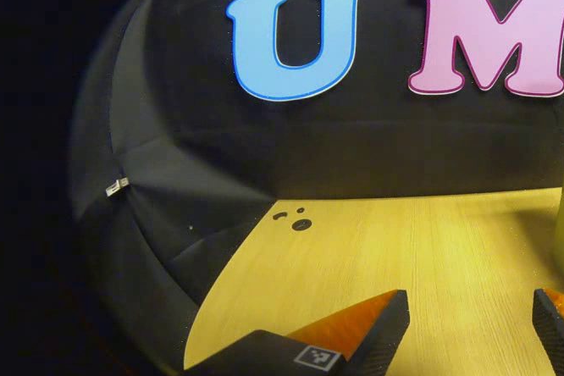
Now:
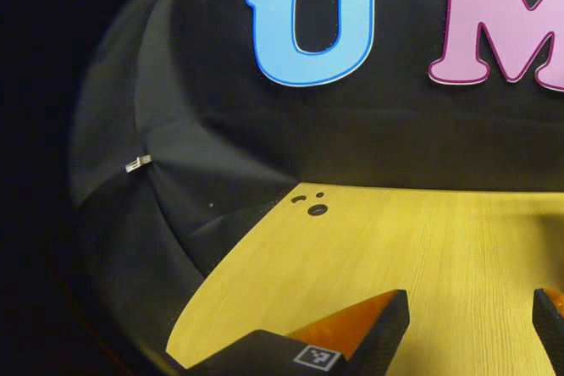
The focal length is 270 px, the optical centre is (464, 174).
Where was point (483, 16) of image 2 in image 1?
[458, 30]
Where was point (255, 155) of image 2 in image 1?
[233, 172]
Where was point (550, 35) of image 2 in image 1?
[517, 45]
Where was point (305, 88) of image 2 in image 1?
[286, 103]
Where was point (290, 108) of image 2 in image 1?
[271, 124]
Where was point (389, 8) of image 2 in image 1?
[370, 21]
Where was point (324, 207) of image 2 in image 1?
[308, 222]
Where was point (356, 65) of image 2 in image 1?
[338, 79]
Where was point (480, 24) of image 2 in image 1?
[456, 38]
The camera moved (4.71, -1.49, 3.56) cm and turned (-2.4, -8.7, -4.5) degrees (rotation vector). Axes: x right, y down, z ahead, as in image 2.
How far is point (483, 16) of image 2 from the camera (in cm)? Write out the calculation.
In image 1: (458, 30)
Lens distortion: too large to triangulate
Depth ≈ 39.9 cm
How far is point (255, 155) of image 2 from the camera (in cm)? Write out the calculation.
In image 1: (233, 172)
Lens distortion: too large to triangulate
Depth ≈ 58.8 cm
